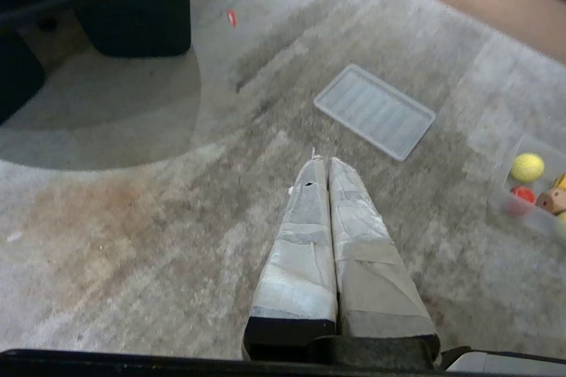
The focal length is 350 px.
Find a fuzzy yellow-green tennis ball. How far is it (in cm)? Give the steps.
Position in the image: (529, 164)
Edges: (523, 182), (533, 153)
Span in the image = √((533 − 523)² + (182 − 153)²) = 31 px
Real span ≈ 7.0 cm
Depth = focal length × real span ÷ span in the image = 350 × 7.0 ÷ 31 = 79.0 cm
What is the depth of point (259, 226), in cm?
74.9
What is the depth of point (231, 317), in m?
0.666
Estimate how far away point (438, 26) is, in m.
1.085
